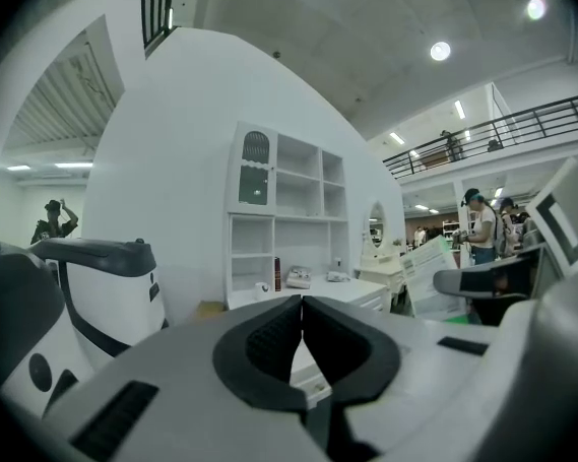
how far away is the spot at (x=295, y=242) from the camera in this shot
Options: 218.4 cm | 138.3 cm
=> 138.3 cm
How long would a straight line from the spot at (x=215, y=308) to the spot at (x=201, y=242) be?
Options: 219.1 cm | 46.8 cm | 473.9 cm | 101.3 cm
=> 46.8 cm
Measure how far the spot at (x=234, y=264) and the spot at (x=295, y=242) are from each other.
Options: 6.6 cm | 27.3 cm | 55.4 cm | 13.4 cm
=> 55.4 cm
The spot at (x=234, y=264) or the spot at (x=311, y=261): which one is nearer the camera?
Options: the spot at (x=311, y=261) | the spot at (x=234, y=264)
=> the spot at (x=234, y=264)
the depth at the spot at (x=215, y=308)?
Options: 25.8 cm | 90.1 cm | 48.2 cm
=> 90.1 cm
Tell me which of the spot at (x=402, y=158) and the spot at (x=201, y=242) sits nearer to the lens.
Options: the spot at (x=201, y=242) | the spot at (x=402, y=158)
=> the spot at (x=201, y=242)
Estimate how far the spot at (x=402, y=158) lies from the spot at (x=311, y=261) in the physical scene.
Options: 375.3 cm | 180.1 cm | 260.0 cm | 541.9 cm
=> 541.9 cm
